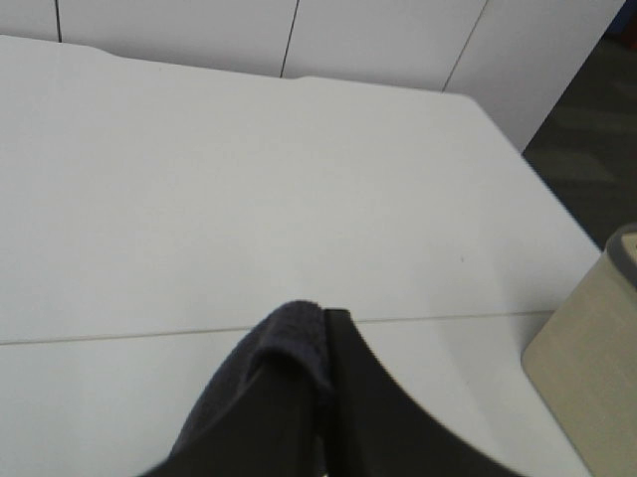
1. Can you tell how far point (505,405) is from the camera?
A. 336 millimeters
B. 883 millimeters
C. 545 millimeters
D. 208 millimeters
C. 545 millimeters
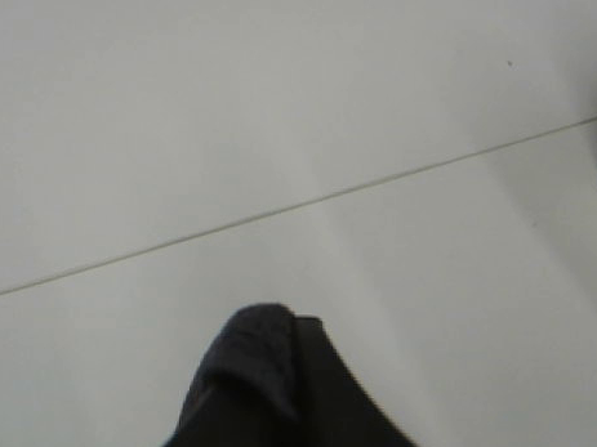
2. Can you tell how far the white table at (128,110) is from the camera?
A. 630 millimeters
B. 354 millimeters
C. 199 millimeters
A. 630 millimeters
